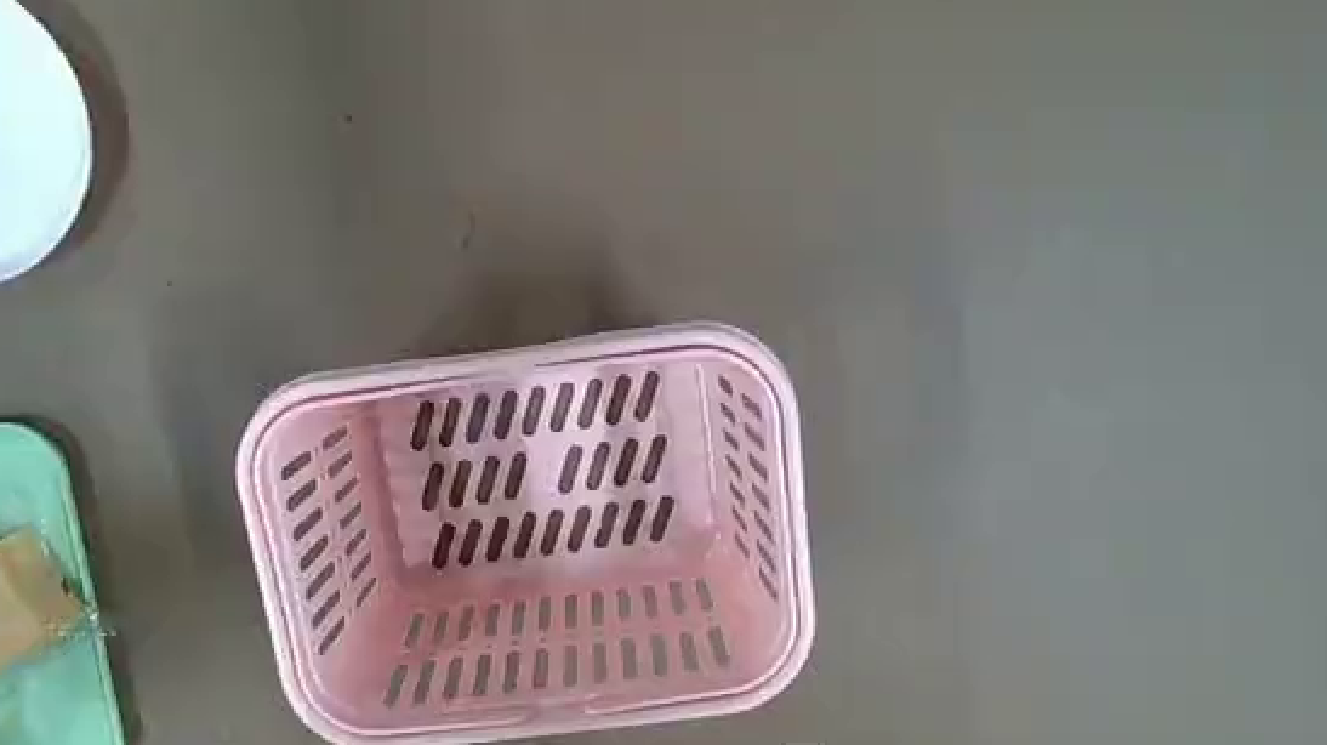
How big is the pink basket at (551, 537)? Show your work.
Actual size: about 27.5 cm
Edge pixels: (258, 571), (805, 508)
Size in pixels = sqrt((805 - 258)^2 + (571 - 508)^2) = 551 px
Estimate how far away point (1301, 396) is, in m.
0.587
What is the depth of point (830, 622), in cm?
63.0
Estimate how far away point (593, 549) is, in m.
0.625
